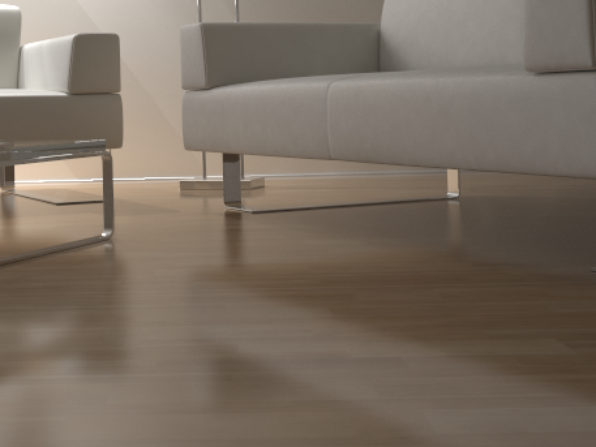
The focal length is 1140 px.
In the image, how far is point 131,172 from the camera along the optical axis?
4.99 meters

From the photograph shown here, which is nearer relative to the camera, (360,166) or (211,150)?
(211,150)

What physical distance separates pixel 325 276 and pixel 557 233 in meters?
0.84

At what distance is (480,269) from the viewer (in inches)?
91.0

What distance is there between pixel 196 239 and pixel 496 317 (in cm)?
117

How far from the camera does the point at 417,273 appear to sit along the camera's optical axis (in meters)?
2.27

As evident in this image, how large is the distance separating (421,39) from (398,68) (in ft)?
0.47

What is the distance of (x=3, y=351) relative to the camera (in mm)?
1606

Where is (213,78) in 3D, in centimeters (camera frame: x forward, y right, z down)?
(338, -25, -43)

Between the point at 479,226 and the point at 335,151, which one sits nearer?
the point at 335,151

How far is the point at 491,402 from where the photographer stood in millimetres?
1344

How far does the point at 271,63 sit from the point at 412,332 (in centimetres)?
188

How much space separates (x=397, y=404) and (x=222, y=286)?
850mm

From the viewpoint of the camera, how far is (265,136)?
3.05 m

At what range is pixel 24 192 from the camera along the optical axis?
14.3 feet

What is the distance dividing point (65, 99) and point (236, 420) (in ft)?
8.57

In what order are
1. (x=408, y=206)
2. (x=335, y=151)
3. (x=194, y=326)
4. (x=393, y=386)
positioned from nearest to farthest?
(x=393, y=386)
(x=194, y=326)
(x=335, y=151)
(x=408, y=206)

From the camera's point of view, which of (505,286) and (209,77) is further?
(209,77)

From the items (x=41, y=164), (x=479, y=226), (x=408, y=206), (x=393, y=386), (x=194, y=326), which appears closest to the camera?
(x=393, y=386)

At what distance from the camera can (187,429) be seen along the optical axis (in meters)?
1.24

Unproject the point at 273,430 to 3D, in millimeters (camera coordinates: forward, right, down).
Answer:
(1232, -28, 209)

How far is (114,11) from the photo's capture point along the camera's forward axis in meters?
4.90

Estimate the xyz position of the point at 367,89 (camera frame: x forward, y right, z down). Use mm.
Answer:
(2619, 158, -305)
